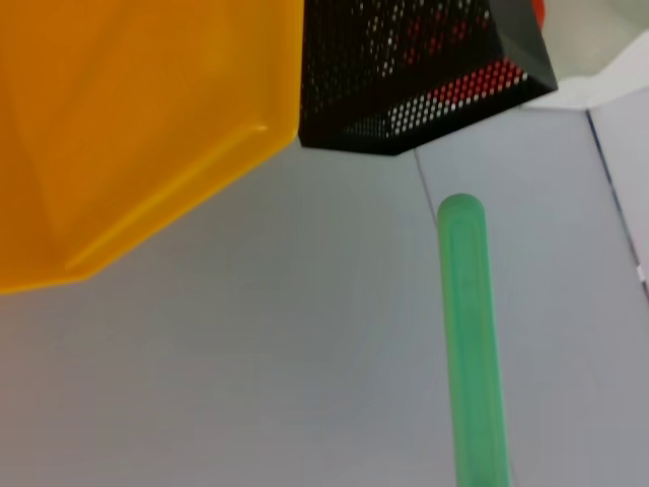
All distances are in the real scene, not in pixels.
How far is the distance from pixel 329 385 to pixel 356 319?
58 millimetres

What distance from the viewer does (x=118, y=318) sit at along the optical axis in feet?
1.122

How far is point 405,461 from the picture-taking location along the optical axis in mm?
456

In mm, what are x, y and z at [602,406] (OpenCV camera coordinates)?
(299, 178, 683)

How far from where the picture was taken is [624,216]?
857mm

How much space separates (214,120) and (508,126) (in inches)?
23.74

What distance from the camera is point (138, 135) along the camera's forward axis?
0.658ft

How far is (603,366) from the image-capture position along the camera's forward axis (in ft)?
2.331

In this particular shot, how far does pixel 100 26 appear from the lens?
21.0cm

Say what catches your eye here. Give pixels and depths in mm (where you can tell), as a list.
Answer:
- trash can [133, 122]: 202 mm
- art knife [474, 346]
- pen holder [406, 71]: 183 mm

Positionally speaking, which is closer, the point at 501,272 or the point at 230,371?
the point at 230,371

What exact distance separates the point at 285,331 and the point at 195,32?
27.5 centimetres

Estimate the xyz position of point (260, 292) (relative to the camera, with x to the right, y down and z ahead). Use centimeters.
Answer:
(-4.7, 3.2, 40.9)

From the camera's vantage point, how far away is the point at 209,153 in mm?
166

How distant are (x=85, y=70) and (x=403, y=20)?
119mm

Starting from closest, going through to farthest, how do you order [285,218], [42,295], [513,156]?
[42,295], [285,218], [513,156]

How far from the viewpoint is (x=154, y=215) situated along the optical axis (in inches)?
8.16

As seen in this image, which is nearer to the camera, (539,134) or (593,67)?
(593,67)
